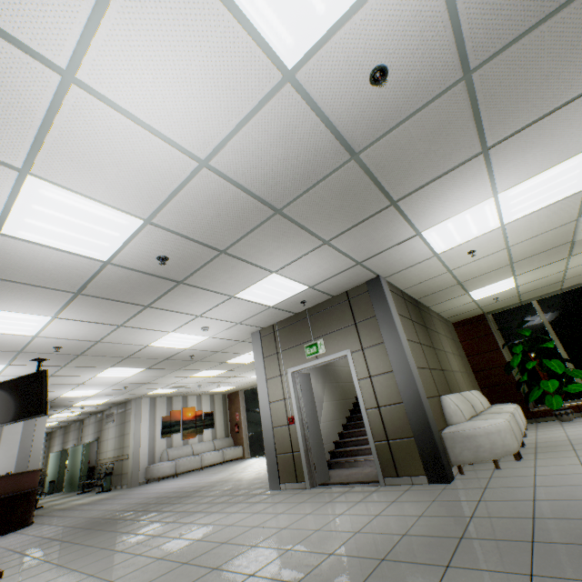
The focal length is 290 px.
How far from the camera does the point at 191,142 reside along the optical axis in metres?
2.37

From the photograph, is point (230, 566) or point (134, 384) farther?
point (134, 384)

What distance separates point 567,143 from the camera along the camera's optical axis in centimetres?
312

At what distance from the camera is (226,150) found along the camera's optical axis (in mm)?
2496

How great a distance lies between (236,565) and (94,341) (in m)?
4.97

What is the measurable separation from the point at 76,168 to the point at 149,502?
7.92m

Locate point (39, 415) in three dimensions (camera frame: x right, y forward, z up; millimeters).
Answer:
(-4729, 5473, -2334)

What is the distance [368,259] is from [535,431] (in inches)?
241

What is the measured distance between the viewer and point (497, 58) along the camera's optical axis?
2.19 m

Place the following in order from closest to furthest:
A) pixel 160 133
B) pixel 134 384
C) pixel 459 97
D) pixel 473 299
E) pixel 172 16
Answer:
1. pixel 172 16
2. pixel 160 133
3. pixel 459 97
4. pixel 473 299
5. pixel 134 384

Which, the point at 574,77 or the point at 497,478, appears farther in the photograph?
the point at 497,478

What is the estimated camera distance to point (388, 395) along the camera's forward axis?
15.8ft

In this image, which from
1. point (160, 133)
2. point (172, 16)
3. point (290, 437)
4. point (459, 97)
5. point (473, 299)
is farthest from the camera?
point (473, 299)

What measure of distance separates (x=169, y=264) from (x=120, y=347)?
3777mm

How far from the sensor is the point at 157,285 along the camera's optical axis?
4.34 meters

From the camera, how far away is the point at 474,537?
94.5 inches

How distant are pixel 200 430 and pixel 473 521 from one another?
13.8 meters

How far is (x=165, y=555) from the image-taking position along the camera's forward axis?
3350 millimetres

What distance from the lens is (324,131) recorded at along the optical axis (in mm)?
2492

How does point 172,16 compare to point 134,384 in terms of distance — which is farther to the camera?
point 134,384

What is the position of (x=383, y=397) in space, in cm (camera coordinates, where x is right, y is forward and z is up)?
(154, 486, -178)

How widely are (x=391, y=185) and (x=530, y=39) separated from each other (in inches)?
56.7

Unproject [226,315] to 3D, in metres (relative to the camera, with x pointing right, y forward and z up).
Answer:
(-1.29, 5.84, -0.48)
